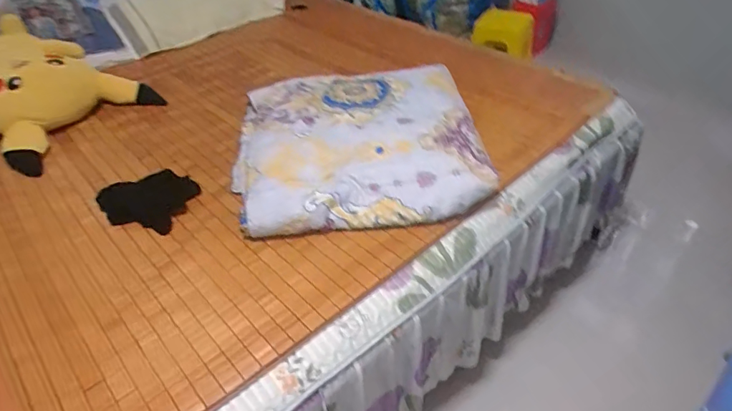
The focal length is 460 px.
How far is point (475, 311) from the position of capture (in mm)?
1089

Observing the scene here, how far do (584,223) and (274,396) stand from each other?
992mm

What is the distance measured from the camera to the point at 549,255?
4.126 feet

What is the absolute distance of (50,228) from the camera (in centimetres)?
104.9

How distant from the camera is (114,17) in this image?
5.690ft

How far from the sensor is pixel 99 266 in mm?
978

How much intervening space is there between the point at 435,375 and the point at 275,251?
1.708 feet

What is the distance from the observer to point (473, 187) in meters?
1.04

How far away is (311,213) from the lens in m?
1.03

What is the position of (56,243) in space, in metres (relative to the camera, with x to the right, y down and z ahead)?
(-0.682, 0.083, 1.023)

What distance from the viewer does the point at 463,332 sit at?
1.11 meters

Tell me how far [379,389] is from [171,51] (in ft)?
5.11

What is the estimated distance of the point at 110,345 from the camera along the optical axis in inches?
33.96

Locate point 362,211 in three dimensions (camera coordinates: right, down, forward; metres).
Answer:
(-0.009, 0.014, 1.041)

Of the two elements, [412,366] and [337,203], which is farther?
[337,203]

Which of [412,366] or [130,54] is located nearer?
[412,366]

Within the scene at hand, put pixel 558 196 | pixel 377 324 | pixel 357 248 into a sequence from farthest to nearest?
pixel 558 196
pixel 357 248
pixel 377 324

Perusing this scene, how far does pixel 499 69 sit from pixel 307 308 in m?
1.21

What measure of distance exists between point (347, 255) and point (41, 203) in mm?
756

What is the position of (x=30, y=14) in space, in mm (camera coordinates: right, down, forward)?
(-1216, -692, 1683)

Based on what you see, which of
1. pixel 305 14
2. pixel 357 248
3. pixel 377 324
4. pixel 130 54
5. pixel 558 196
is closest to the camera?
pixel 377 324

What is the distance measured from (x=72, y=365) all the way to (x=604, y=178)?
4.478 feet

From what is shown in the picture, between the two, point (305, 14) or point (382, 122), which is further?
point (305, 14)
